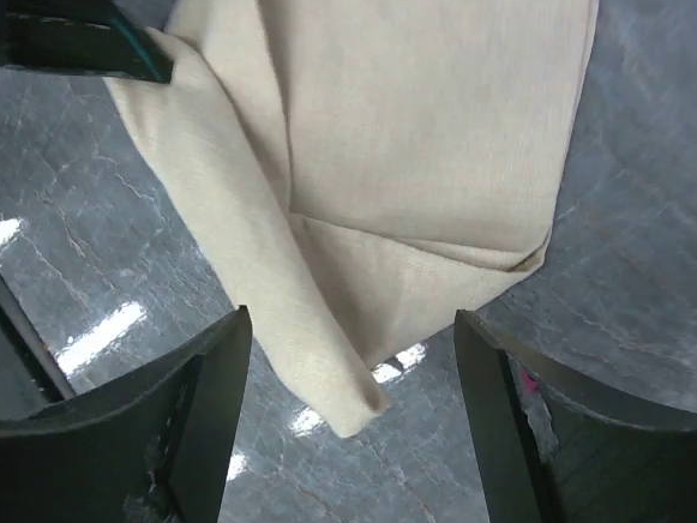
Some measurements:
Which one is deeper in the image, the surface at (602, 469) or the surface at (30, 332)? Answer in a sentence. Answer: Ranking the surface at (30, 332) and the surface at (602, 469) by depth, the farther comes out as the surface at (30, 332).
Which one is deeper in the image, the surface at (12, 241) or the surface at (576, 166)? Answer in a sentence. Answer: Ranking the surface at (576, 166) and the surface at (12, 241) by depth, the farther comes out as the surface at (12, 241).
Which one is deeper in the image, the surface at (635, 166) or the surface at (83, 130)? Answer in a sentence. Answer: Ranking the surface at (83, 130) and the surface at (635, 166) by depth, the farther comes out as the surface at (83, 130).
